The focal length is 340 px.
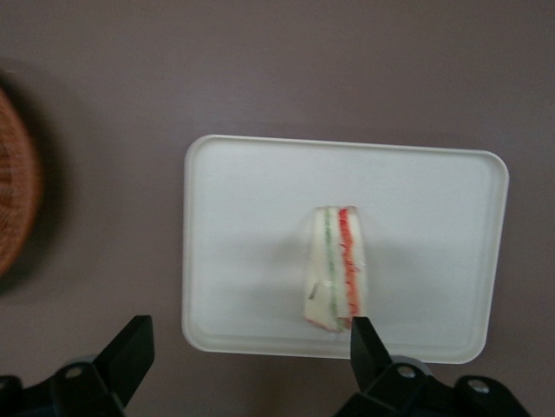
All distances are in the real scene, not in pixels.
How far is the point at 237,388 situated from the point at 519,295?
1.238ft

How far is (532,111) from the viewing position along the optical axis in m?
0.392

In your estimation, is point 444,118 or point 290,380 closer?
point 444,118

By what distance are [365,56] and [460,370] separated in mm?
407

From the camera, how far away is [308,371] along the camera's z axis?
43.1 centimetres

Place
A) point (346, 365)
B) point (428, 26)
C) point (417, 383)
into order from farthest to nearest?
point (346, 365), point (428, 26), point (417, 383)

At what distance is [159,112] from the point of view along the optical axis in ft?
1.293

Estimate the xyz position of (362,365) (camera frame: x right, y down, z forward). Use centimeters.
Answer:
(3.1, 5.7, 12.6)

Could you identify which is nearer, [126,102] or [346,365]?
[126,102]

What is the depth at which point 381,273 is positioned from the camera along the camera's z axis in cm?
41.5

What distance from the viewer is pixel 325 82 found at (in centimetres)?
38.9

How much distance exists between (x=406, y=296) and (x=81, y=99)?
0.458 meters

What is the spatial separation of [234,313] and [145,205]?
0.564ft

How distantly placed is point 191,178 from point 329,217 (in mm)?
171

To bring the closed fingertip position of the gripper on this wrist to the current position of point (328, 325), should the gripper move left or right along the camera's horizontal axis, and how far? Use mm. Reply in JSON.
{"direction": "right", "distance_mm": 62}

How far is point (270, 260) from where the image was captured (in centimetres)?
41.3

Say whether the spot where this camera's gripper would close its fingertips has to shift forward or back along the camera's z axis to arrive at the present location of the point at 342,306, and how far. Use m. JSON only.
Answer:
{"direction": "forward", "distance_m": 0.175}

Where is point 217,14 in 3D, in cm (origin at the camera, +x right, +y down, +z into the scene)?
(-7.2, -22.6, 38.2)

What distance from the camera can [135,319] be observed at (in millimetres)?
141

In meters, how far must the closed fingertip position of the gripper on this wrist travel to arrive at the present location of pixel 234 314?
0.272

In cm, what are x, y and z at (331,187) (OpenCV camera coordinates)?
(6.2, -3.1, 40.3)

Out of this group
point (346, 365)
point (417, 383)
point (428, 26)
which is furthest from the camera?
point (346, 365)

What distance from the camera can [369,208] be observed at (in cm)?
40.5

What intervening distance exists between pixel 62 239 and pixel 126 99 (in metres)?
0.188

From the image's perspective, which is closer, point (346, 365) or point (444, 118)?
point (444, 118)

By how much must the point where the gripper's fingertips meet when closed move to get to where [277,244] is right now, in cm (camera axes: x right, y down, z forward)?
(1.0, -1.4, 24.8)

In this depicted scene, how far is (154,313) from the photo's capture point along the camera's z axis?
423mm
